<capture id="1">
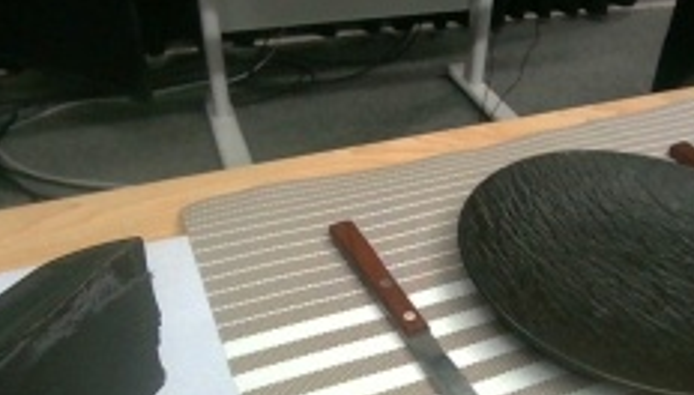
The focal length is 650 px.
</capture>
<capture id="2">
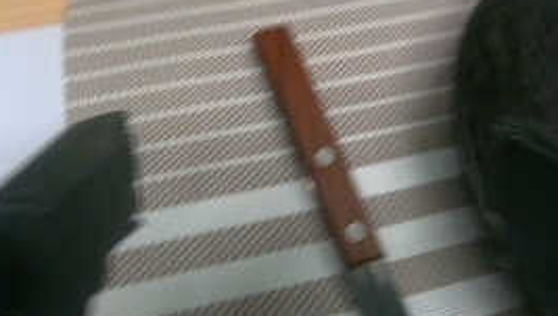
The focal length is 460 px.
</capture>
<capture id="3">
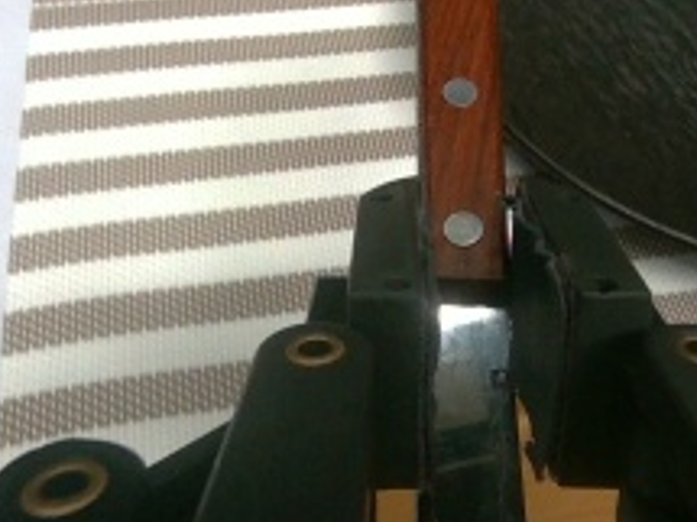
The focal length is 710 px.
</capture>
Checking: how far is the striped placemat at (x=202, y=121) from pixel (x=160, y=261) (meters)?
roughly 0.049m
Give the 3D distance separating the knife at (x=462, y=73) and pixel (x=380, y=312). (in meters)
roughly 0.048m
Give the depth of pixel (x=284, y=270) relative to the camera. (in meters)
roughly 0.191m
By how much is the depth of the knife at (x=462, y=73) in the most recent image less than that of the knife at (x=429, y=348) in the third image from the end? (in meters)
0.204m
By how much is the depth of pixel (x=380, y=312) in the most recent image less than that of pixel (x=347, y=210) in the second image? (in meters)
0.068m
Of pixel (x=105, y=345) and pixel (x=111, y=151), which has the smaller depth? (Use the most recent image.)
pixel (x=105, y=345)
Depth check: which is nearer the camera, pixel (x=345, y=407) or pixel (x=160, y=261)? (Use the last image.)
pixel (x=345, y=407)
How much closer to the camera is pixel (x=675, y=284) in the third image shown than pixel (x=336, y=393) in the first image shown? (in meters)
0.110m
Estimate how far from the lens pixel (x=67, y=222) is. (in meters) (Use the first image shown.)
roughly 0.444m
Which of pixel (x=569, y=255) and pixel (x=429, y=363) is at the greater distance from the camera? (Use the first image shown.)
pixel (x=569, y=255)
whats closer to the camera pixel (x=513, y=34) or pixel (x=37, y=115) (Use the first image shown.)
pixel (x=37, y=115)
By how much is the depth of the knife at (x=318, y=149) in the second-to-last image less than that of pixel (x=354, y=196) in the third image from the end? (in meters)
0.278m
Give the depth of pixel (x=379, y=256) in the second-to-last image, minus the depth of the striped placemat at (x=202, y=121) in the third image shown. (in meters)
-0.075m
